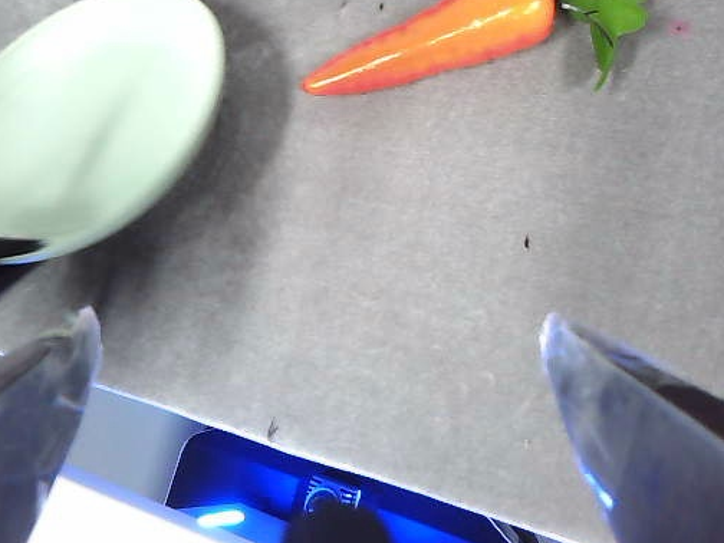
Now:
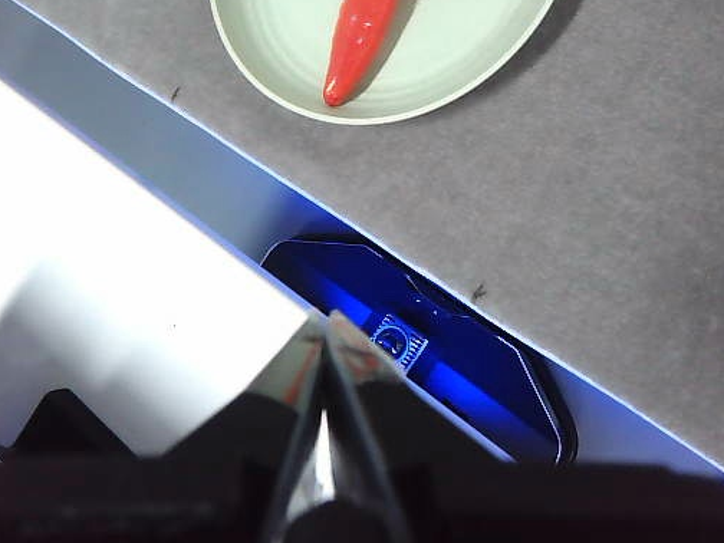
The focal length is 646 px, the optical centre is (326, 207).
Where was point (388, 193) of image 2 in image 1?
[174, 361]
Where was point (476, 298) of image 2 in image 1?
[271, 435]
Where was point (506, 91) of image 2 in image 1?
[249, 240]
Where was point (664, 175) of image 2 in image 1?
[387, 273]
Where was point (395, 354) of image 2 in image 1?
hidden
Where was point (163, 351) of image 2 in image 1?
out of view
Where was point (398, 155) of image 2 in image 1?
[175, 324]
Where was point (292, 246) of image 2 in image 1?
[202, 437]
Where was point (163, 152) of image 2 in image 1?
hidden
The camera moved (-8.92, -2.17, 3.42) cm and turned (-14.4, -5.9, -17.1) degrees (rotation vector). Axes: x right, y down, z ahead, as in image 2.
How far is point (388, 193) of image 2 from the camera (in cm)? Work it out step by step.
Match in image 1: (174, 361)
Lens distortion: small
Without the rotation = (174, 361) rotated by (14.4, 5.9, 17.1) degrees = (231, 157)
Shift in x = 231 - 388 = -157 px
Pixels from centre = 231 - 326 = -95 px
Depth = (focal length * move right - pixels from centre * move ahead) / shift = (646 * (-8.92) - (-95) * 3.42) / (-157) = (-5762.32 - (-324.9)) / (-157) = -5437.42 / (-157) = 34.6 cm
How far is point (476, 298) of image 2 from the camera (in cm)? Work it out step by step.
Match in image 1: (271, 435)
Lens distortion: small
Without the rotation = (271, 435) rotated by (14.4, 5.9, 17.1) degrees = (301, 250)
Shift in x = 301 - 476 = -175 px
Pixels from centre = 301 - 326 = -25 px
Depth = (focal length * move right - pixels from centre * move ahead) / shift = (646 * (-8.92) - (-25) * 3.42) / (-175) = (-5762.32 - (-85.5)) / (-175) = -5676.82 / (-175) = 32.4 cm
